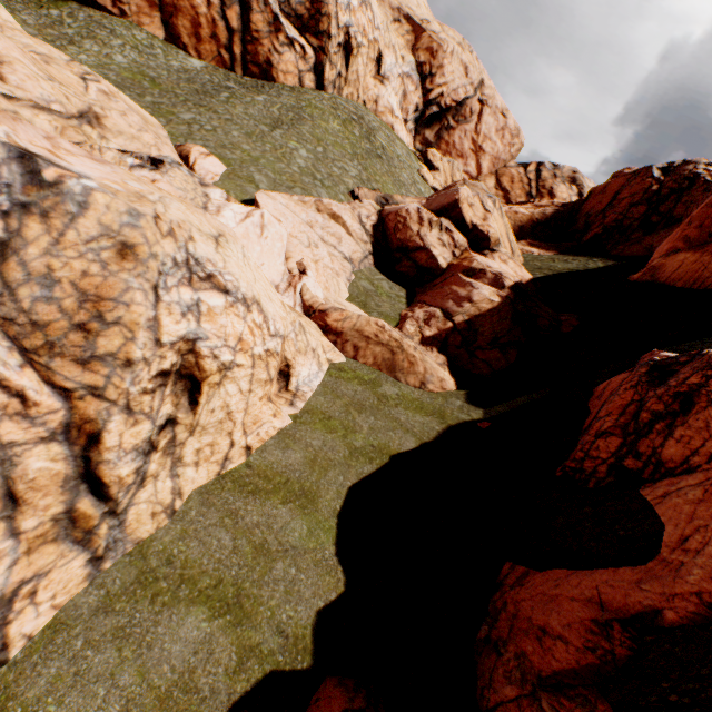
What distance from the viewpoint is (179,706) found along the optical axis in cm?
662

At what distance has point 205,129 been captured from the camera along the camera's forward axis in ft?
83.9

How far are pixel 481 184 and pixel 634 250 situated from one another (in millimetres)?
16478

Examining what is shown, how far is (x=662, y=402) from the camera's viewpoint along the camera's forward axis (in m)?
9.12

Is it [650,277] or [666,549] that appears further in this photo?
[650,277]

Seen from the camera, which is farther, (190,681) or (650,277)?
(650,277)

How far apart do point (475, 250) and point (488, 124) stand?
165 ft

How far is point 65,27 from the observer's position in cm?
2917

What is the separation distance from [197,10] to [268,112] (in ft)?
42.3

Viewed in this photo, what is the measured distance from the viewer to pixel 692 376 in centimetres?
896

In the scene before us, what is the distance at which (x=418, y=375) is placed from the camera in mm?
15930

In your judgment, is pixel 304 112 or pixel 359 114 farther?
pixel 359 114

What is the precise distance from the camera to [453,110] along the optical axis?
197 ft

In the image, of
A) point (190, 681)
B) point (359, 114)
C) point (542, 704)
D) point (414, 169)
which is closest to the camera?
point (542, 704)

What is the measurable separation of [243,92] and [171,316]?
3572 cm

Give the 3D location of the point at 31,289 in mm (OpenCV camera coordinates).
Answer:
(-6160, -1257, 6762)

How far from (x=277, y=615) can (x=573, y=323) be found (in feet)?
64.7

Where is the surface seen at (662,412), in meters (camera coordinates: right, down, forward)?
(7.78, 1.43, 9.03)

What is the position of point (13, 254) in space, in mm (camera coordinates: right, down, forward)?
(-6423, -1911, 6684)

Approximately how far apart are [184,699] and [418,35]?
72590 millimetres

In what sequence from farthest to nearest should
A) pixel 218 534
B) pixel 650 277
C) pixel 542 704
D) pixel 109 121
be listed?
pixel 650 277 → pixel 109 121 → pixel 218 534 → pixel 542 704

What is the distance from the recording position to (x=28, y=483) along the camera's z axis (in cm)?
653

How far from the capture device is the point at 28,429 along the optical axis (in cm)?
632
